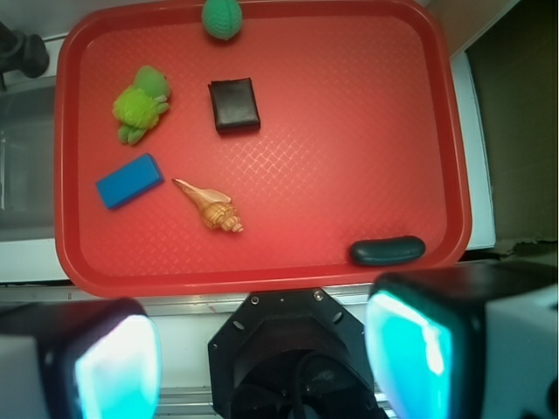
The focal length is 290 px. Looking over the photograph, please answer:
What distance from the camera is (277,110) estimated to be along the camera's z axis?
294 millimetres

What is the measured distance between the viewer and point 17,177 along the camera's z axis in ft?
0.949

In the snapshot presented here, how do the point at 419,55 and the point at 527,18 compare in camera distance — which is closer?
the point at 527,18

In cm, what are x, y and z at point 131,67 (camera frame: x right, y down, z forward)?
(-14.2, -15.5, 29.4)

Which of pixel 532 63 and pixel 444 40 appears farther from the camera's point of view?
pixel 444 40

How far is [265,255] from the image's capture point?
0.928 feet

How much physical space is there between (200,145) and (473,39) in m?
0.304

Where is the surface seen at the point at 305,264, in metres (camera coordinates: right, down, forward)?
(0.039, 0.049, 0.284)

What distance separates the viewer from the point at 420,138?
11.70 inches

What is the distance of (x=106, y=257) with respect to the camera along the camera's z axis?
0.912 feet

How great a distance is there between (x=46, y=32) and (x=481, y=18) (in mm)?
464

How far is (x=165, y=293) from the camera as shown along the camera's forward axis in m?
0.264

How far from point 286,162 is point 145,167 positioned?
0.136 metres

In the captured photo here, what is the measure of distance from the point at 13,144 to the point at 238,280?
28.8 centimetres

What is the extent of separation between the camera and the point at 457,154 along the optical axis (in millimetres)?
285

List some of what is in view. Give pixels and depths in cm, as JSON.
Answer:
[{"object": "green plush toy", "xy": [141, 104], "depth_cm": 25.9}, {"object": "seashell", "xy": [210, 207], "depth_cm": 25.5}, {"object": "red tray", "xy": [419, 105], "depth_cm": 30.0}]

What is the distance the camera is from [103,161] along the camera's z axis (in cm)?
28.6

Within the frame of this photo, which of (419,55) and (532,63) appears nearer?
(532,63)
